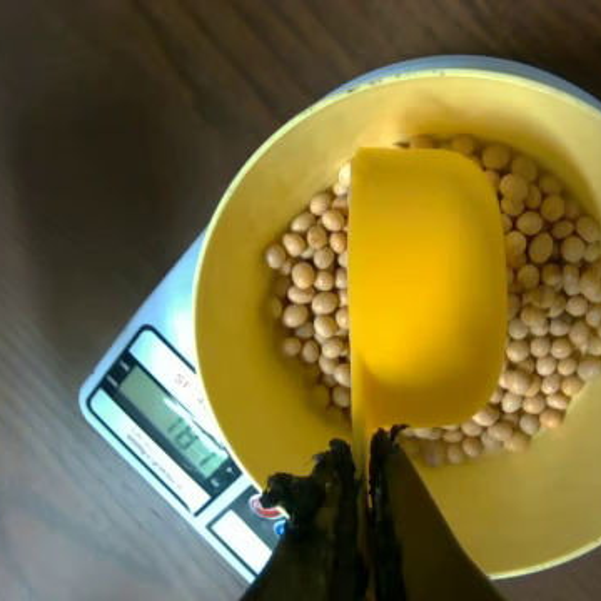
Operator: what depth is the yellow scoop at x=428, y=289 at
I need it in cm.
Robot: Around 10.3 cm.
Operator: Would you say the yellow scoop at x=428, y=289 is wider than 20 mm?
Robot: yes
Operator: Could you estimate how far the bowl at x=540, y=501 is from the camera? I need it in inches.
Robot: It's roughly 5.5 in from the lens.
